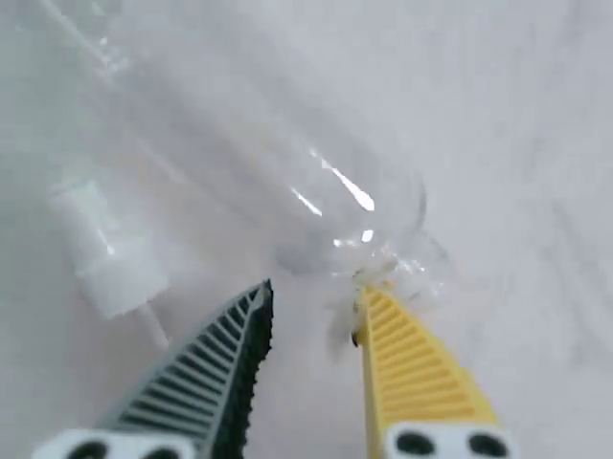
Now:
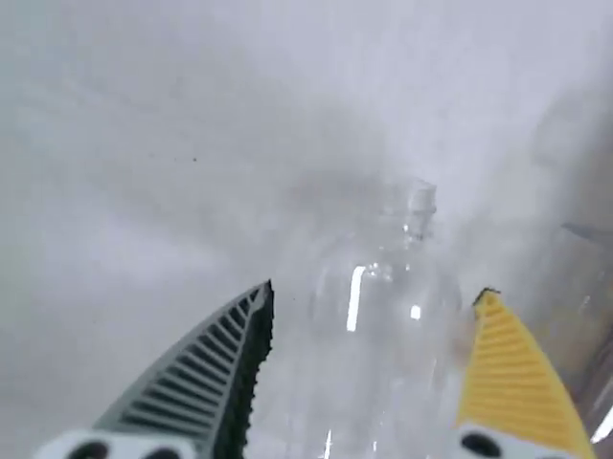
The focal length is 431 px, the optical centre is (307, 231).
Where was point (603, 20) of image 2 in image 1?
out of view
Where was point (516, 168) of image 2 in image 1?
out of view
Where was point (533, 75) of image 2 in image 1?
out of view
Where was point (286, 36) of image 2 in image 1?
out of view
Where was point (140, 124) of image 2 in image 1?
out of view
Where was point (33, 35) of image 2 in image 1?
out of view
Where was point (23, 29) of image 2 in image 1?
out of view
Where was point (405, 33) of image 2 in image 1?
out of view
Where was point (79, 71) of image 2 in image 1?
out of view
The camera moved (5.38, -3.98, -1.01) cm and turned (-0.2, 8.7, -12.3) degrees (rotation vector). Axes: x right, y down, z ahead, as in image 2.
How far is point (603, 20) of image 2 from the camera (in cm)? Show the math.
In image 1: out of view, so can't triangulate
Depth ≈ 11.5 cm
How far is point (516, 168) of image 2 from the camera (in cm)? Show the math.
In image 1: out of view, so can't triangulate
Depth ≈ 12.7 cm
